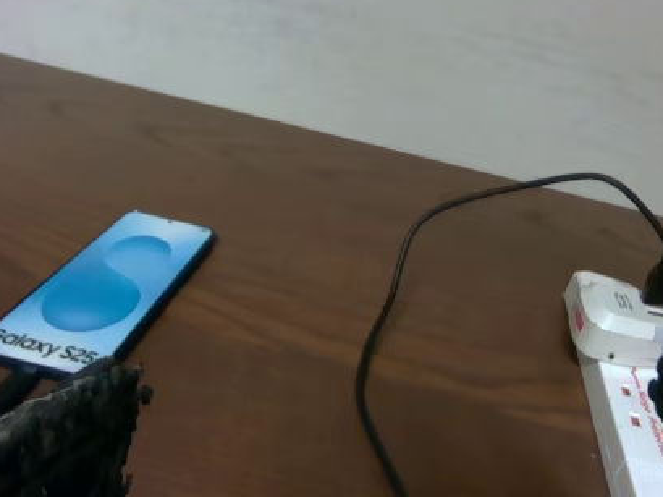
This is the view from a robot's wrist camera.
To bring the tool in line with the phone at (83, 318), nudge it left.
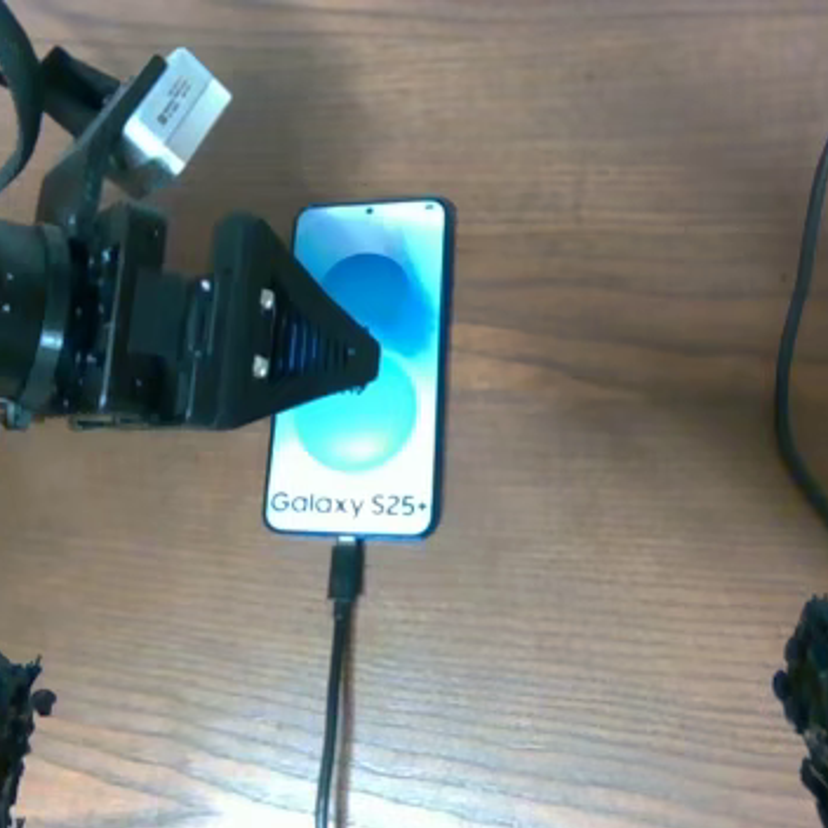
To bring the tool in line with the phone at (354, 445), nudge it left.
